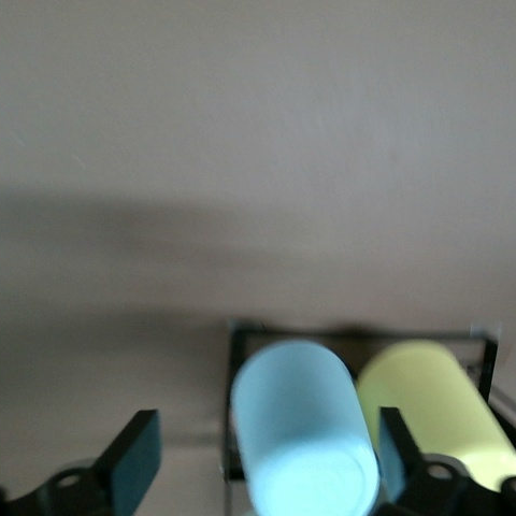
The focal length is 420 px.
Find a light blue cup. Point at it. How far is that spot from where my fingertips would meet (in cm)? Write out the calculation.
Where the fingertips would meet: at (270, 420), depth ≈ 16.4 cm
Light blue cup: at (299, 426), depth ≈ 19.1 cm
Forward = object depth - fingertip depth = 19.1 - 16.4 = 2.7 cm
Right of the fingertips ≈ 1.2 cm
Down from the fingertips ≈ 1.3 cm
Total distance = sqrt(forward^2 + right^2 + down^2) = sqrt(2.7^2 + 1.2^2 + 1.3^2) = 3.2 cm
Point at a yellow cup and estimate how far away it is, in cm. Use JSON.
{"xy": [433, 399], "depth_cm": 23.5}
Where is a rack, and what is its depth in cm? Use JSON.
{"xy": [363, 343], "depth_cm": 35.5}
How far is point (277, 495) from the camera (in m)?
0.183
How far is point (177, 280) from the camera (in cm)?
31.6
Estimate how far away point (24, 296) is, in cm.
29.9
